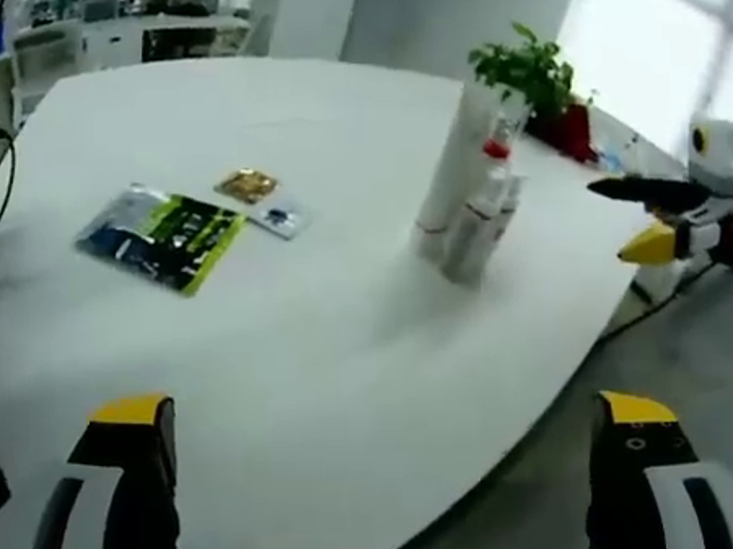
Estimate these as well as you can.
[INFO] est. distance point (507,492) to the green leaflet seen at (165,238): 36.7 centimetres.
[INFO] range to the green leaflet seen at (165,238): 29.2 centimetres.
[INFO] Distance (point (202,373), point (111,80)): 86.3 centimetres.
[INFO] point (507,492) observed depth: 20.6 centimetres.
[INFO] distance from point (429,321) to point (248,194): 24.7 centimetres.
